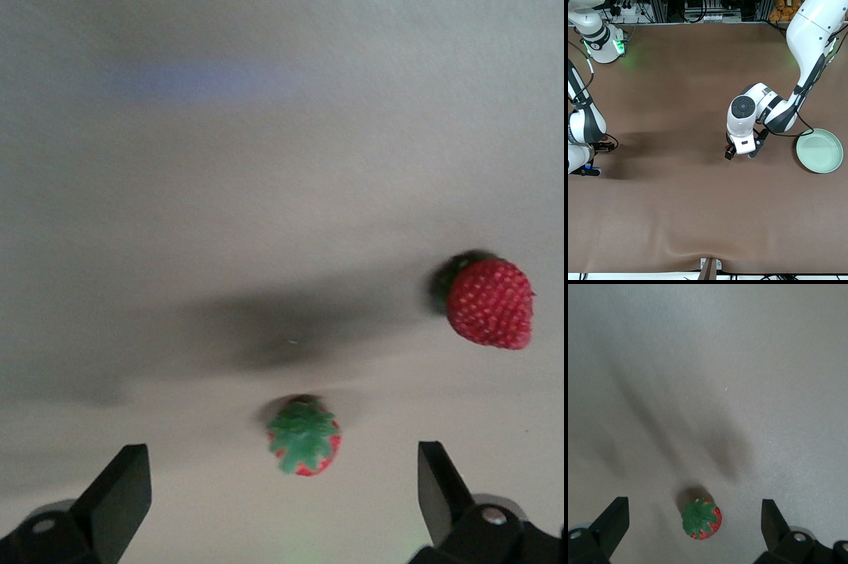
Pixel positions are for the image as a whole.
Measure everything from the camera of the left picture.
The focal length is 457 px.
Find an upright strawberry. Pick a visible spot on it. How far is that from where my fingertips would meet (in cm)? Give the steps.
Where the fingertips would meet: at (284, 449), depth ≈ 16.4 cm
Upright strawberry: at (302, 435), depth ≈ 18.7 cm
Ahead = object depth - fingertip depth = 18.7 - 16.4 = 2.3 cm
Right of the fingertips ≈ 0.6 cm
Down from the fingertips ≈ 0.3 cm
Total distance = √(ahead² + right² + down²) = √(2.3² + 0.6² + 0.3²) = 2.4 cm
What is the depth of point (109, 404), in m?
0.190
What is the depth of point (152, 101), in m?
0.122
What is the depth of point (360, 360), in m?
0.193
